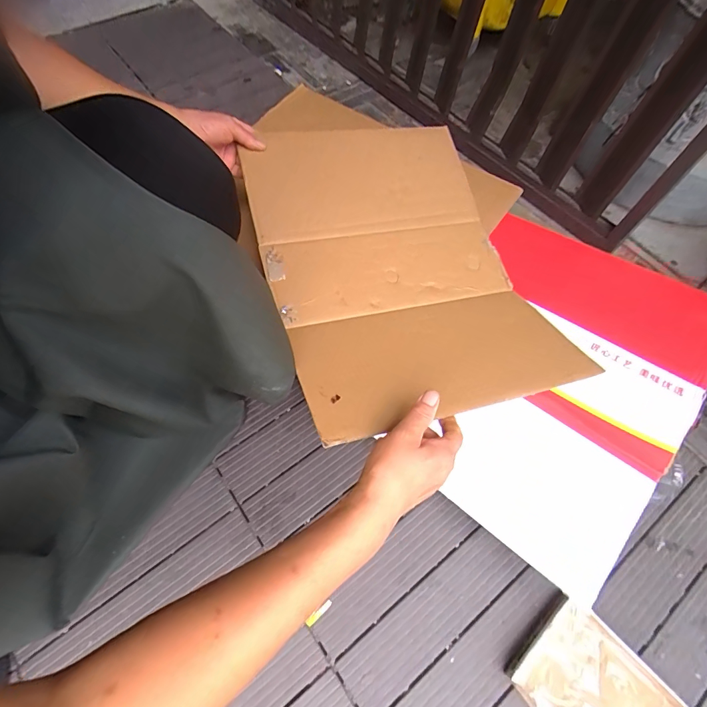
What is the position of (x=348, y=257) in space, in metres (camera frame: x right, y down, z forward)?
(-0.007, -0.139, 0.555)

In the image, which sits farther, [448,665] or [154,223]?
[448,665]

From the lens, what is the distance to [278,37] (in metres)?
1.043

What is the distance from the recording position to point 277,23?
3.531 feet

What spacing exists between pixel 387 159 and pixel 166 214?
0.505m

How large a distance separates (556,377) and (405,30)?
1169 mm

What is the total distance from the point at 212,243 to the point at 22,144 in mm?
109

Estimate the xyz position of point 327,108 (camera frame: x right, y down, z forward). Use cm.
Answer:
(-5.7, -53.3, 83.6)

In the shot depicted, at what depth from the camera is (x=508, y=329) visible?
20.63 inches

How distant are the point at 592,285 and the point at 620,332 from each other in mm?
96

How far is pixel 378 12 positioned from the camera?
1.107 metres

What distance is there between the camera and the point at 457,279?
1.897ft

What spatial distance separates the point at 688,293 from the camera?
1.957ft

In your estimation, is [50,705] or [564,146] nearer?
[50,705]

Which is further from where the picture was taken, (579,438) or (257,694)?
(579,438)

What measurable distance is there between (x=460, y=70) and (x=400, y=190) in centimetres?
36.7

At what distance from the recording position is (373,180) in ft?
2.109

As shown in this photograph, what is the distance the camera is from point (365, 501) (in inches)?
11.91

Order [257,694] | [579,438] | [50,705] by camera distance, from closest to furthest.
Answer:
[50,705], [257,694], [579,438]

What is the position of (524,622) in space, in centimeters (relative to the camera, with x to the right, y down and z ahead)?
(21.3, 33.6, 47.9)

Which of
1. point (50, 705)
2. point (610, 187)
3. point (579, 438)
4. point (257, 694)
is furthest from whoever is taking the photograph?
point (610, 187)

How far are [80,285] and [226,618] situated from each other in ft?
0.754

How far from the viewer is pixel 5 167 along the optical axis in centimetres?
21.8
